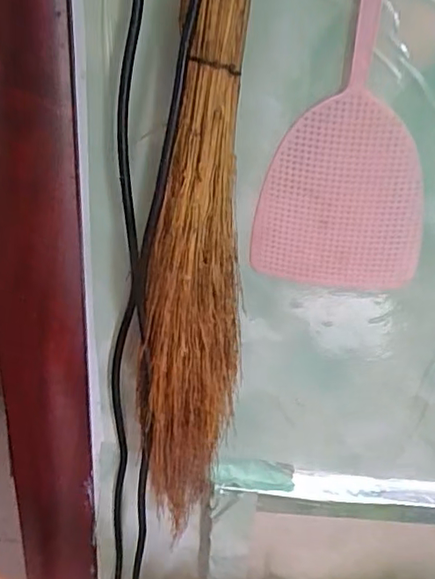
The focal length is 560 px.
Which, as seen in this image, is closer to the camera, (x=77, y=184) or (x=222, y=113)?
(x=222, y=113)

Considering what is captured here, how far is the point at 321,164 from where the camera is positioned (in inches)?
15.12

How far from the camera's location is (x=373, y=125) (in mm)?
367

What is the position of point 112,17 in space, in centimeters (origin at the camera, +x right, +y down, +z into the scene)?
(-6.2, -15.9, 34.4)

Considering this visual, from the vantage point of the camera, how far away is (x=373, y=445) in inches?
18.57

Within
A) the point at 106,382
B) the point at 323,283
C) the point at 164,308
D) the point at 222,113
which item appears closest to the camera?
the point at 222,113

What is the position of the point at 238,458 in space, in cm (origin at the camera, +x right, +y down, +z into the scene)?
(1.8, 14.8, 48.2)

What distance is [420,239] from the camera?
0.390 m

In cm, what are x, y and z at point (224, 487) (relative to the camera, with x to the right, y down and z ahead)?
(0.6, 17.1, 47.3)

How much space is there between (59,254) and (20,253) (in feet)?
0.102

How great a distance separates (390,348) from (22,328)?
11.68 inches

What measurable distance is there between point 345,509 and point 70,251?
12.53 inches

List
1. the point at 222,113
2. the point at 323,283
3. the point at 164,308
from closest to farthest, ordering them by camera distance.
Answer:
the point at 222,113, the point at 164,308, the point at 323,283

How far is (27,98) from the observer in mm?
362

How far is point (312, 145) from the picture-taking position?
1.247 feet

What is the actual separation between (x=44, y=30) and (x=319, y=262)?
0.234m

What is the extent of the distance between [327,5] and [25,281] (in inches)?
11.34

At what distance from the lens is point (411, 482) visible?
48.5cm

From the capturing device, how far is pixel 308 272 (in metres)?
0.414

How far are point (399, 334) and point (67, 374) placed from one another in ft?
0.894

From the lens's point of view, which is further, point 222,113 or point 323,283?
point 323,283

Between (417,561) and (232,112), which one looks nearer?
(232,112)

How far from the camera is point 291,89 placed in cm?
37.7
